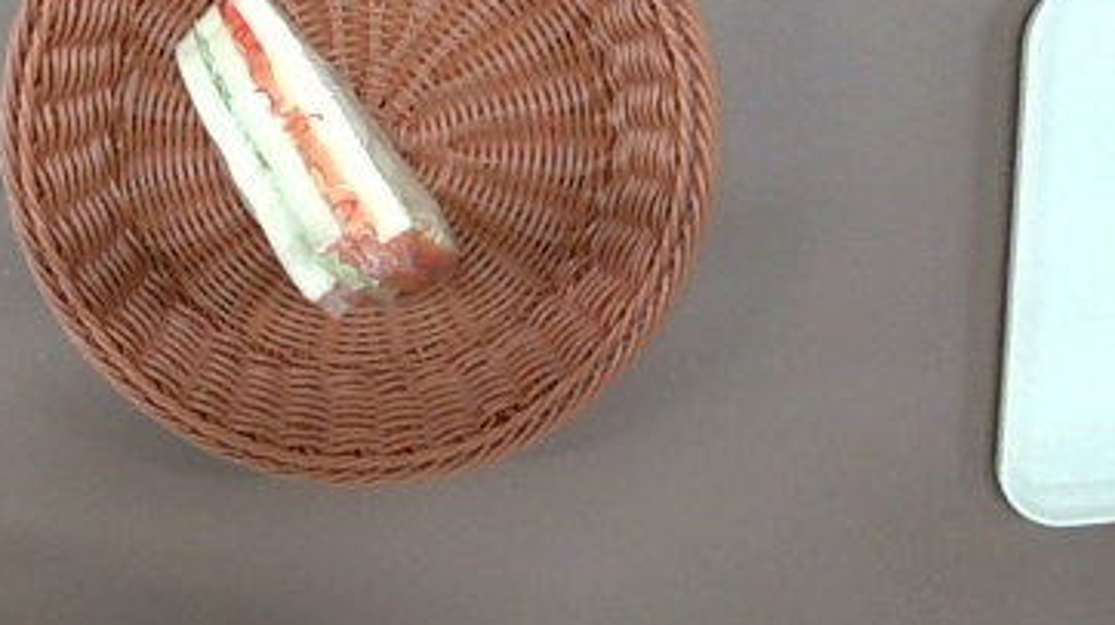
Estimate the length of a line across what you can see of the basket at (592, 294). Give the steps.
True span ≈ 29.0 cm
Opposite edges: (1, 124), (716, 124)
Span in the image = 716 - 1 = 715 px
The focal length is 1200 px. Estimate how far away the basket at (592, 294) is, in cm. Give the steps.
Depth = focal length × true span / span in the image = 1200 × 29.0 / 715 = 48.7 cm
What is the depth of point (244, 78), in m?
0.472
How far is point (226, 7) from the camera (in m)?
0.489
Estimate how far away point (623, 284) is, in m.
0.511
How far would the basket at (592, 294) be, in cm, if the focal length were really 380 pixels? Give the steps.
Depth = focal length × true span / span in the image = 380 × 29.0 / 715 = 15.4 cm
